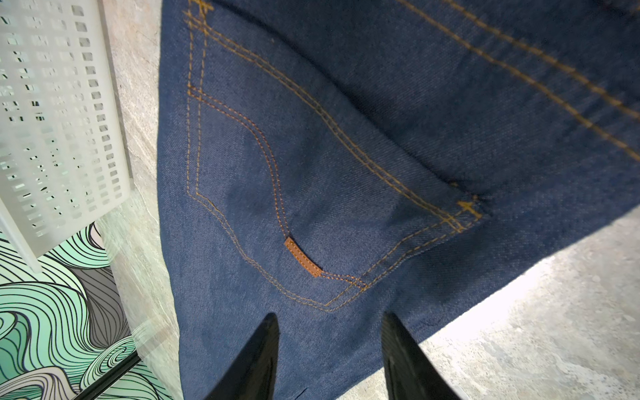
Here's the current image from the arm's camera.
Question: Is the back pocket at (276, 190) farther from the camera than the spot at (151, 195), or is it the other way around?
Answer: The spot at (151, 195).

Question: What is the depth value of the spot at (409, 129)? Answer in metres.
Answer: 0.097 m.

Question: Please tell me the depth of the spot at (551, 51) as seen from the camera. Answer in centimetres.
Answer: 7.1 cm.

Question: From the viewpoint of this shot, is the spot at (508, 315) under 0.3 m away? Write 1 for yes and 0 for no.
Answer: 1

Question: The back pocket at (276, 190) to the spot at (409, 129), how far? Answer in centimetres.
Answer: 8.2 cm.

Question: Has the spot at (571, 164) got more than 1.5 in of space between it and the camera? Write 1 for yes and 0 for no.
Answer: 1

